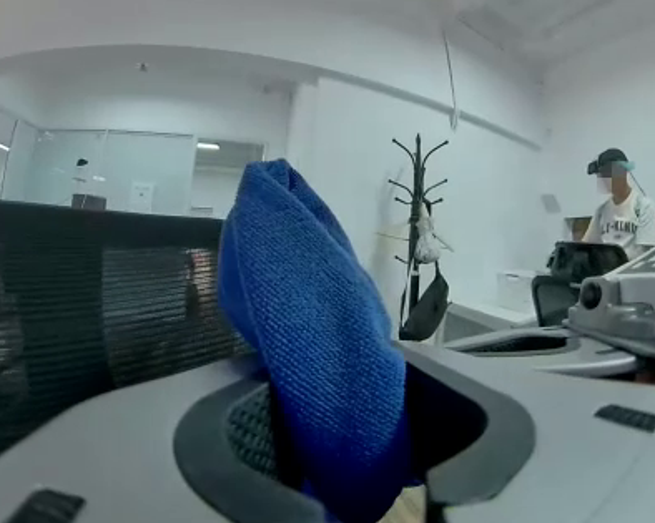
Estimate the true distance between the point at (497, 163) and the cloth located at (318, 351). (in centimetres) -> 233.5 centimetres.
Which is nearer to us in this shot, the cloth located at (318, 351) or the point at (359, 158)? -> The cloth located at (318, 351).
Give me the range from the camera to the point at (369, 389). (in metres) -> 0.075 metres.
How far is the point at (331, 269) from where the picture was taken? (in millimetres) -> 84 millimetres.
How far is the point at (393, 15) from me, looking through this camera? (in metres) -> 1.314 metres.
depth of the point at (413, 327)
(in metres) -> 1.150 metres.
